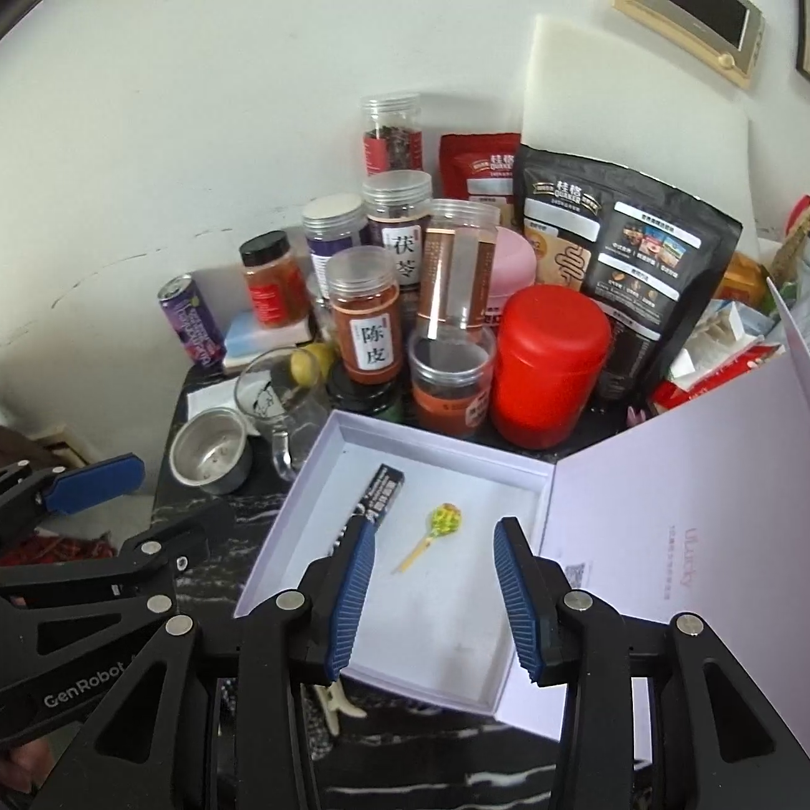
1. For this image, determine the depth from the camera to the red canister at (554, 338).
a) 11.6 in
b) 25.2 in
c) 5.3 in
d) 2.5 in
a
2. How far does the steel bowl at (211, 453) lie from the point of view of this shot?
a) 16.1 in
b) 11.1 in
a
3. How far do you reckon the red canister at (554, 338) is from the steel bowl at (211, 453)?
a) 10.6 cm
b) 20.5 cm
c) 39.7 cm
c
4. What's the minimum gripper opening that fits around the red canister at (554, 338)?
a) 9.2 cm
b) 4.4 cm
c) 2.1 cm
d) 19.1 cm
a
